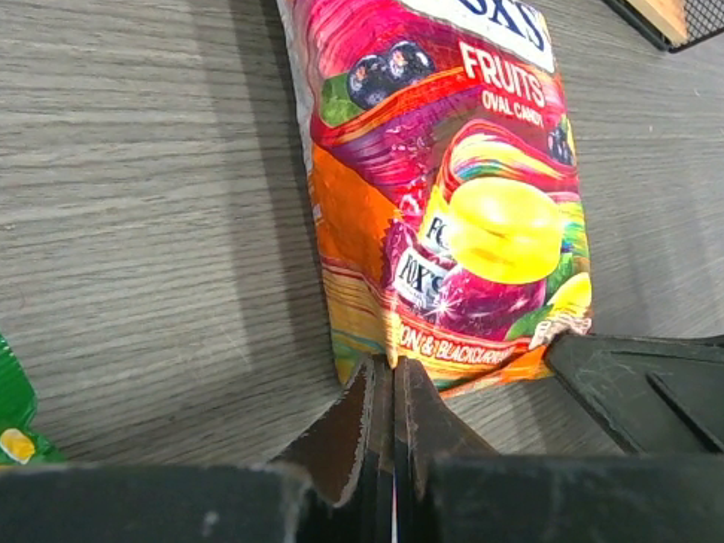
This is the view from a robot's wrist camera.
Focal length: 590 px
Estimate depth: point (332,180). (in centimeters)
That's 14.9 centimeters.
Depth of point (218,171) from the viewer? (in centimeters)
Depth: 15.5 centimeters.
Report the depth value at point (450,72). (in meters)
0.155 meters or so.
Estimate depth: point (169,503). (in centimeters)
About 3.3 centimeters.
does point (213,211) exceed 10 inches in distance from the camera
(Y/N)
N
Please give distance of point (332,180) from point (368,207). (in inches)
About 0.5 inches.
